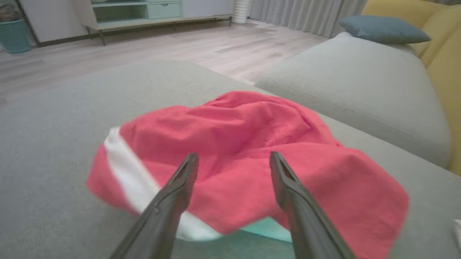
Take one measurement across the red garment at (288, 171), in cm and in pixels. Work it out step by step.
Real size ≈ 25.2 cm
Edges: (126, 143), (405, 192)
Size in the image = √((405 - 126)² + (192 - 143)²) = 283 px
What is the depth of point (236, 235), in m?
0.161
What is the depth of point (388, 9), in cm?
183.2
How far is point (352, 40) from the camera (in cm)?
104.0
